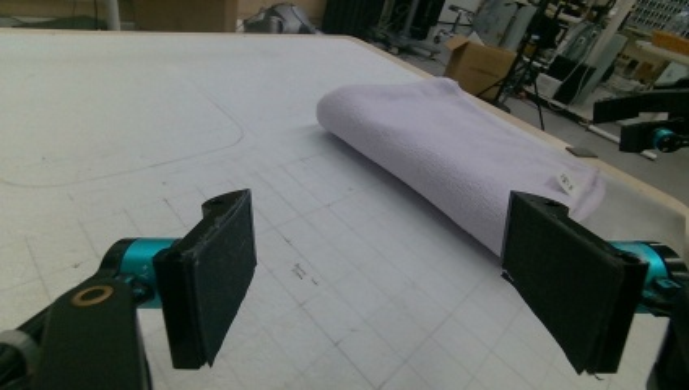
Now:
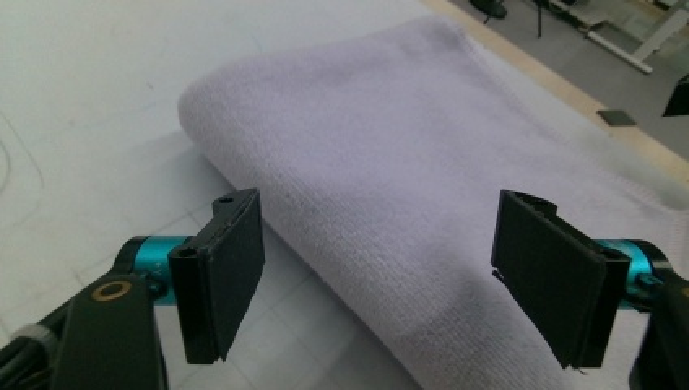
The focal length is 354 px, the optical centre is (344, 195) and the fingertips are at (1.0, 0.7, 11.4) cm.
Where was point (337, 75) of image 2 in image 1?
[390, 96]
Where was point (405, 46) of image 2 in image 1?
[424, 90]
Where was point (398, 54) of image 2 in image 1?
[421, 93]
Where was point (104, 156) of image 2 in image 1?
[277, 131]
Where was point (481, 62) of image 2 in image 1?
[470, 100]
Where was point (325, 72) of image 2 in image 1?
[385, 94]
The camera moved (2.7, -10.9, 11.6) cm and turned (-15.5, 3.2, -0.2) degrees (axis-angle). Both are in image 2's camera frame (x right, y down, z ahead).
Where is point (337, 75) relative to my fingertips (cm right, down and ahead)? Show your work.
In image 1: (390, 96)
Lens distortion: small
With the camera's turn undone = (390, 96) rotated by (15.5, -3.2, 0.2) degrees = (375, -18)
Disparity in y = -18 - 75 = -93 px
Pixels from centre = -18 - 195 = -213 px
Depth = (focal length * move down - pixels from centre * move ahead) / disparity = (354 * (-10.9) - (-213) * 11.6) / (-93) = (-3858.6 - (-2470.8)) / (-93) = -1387.8 / (-93) = 14.9 cm
Right of the camera = (x - centre x) * depth / focal length = (337 - 344) * 14.9 / 354 = -0.3 cm
Down from the camera = (y - centre y) * depth / focal length = (75 - 195) * 14.9 / 354 = -5.1 cm
From the fingertips = (right, down, depth) - fingertips = (-0.3, -5.1, 14.9) - (1.0, 0.7, 11.4) = (-1.3, -5.8, 3.5) cm
Between the fingers? no
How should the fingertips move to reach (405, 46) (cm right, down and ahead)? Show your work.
In image 1: (424, 90)
Lens distortion: small
With the camera's turn undone = (424, 90) rotated by (15.5, -3.2, 0.2) degrees = (413, -24)
Disparity in y = -24 - 46 = -70 px
Pixels from centre = -24 - 195 = -219 px
Depth = (focal length * move down - pixels from centre * move ahead) / disparity = (354 * (-10.9) - (-219) * 11.6) / (-70) = (-3858.6 - (-2540.4)) / (-70) = -1318.2 / (-70) = 18.8 cm
Right of the camera = (x - centre x) * depth / focal length = (405 - 344) * 18.8 / 354 = 3.2 cm
Down from the camera = (y - centre y) * depth / focal length = (46 - 195) * 18.8 / 354 = -7.9 cm
From the fingertips = (right, down, depth) - fingertips = (3.2, -7.9, 18.8) - (1.0, 0.7, 11.4) = (2.2, -8.6, 7.4) cm
Between the fingers? no
